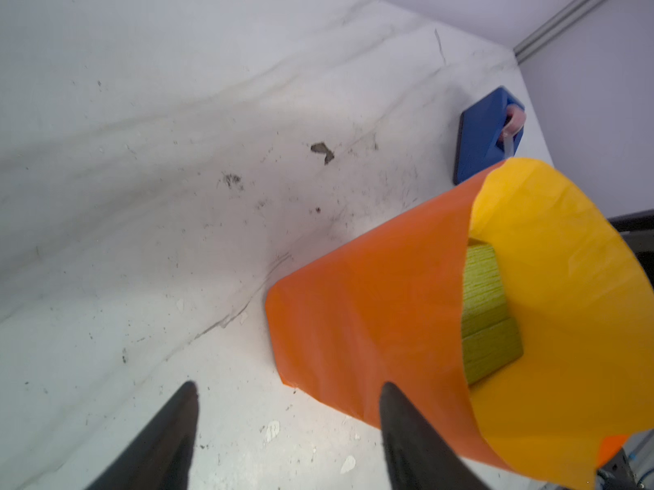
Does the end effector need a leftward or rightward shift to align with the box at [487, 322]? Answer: My answer: right.
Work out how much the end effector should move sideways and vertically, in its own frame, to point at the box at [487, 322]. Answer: It's 13.7 cm to the right and 4.4 cm down in the gripper's frame.
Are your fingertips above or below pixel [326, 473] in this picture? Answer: In the picture, the fingertips are above pixel [326, 473].
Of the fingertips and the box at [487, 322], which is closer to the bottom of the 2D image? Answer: The fingertips are closer to the bottom edge than the box at [487, 322].
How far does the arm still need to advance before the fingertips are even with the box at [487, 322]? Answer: 8.4 cm more.
